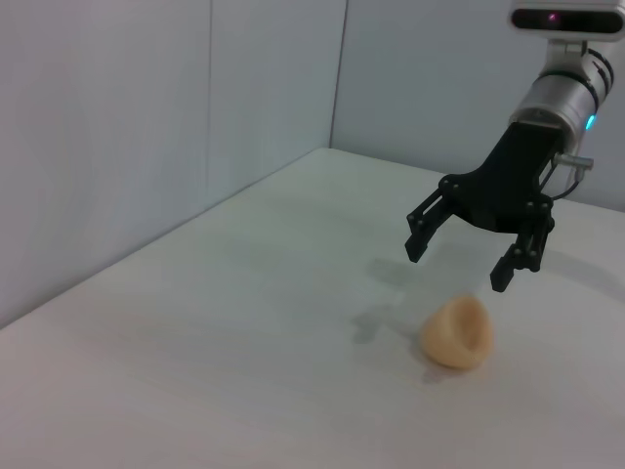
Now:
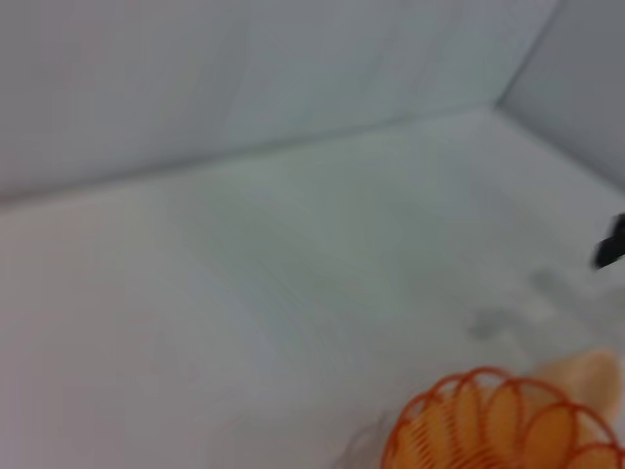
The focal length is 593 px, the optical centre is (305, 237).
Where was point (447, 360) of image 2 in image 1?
[351, 355]
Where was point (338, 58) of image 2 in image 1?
[177, 148]
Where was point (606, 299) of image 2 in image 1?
[467, 262]
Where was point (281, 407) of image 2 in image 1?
[224, 445]
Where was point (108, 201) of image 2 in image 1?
[14, 337]
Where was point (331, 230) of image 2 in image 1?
[223, 289]
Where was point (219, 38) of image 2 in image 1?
[66, 167]
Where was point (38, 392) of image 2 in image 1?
out of view
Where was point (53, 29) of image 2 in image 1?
out of view
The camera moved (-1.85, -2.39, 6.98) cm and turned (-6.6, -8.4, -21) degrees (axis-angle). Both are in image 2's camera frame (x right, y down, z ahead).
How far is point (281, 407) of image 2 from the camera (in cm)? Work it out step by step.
Same point in image 1: (224, 445)
Lens distortion: small
With the camera's turn undone = (224, 445) rotated by (6.6, 8.4, 21) degrees = (257, 344)
Parallax in y = 344 - 407 = -63 px
Pixels from centre = 344 - 237 = 107 px
Depth = (focal length · move down - pixels from centre · move ahead) / parallax = (593 · (-2.39) - 107 · 6.98) / (-63) = (-1417.27 - 746.86) / (-63) = -2164.13 / (-63) = 34.4 cm
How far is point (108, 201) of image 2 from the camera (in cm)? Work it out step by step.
Same point in image 1: (14, 337)
Lens distortion: small
With the camera's turn undone = (14, 337) rotated by (6.6, 8.4, 21) degrees = (111, 177)
Parallax in y = 177 - 201 = -24 px
Pixels from centre = 177 - 237 = -60 px
Depth = (focal length · move down - pixels from centre · move ahead) / parallax = (593 · (-2.39) - (-60) · 6.98) / (-24) = (-1417.27 - (-418.8)) / (-24) = -998.47 / (-24) = 41.6 cm
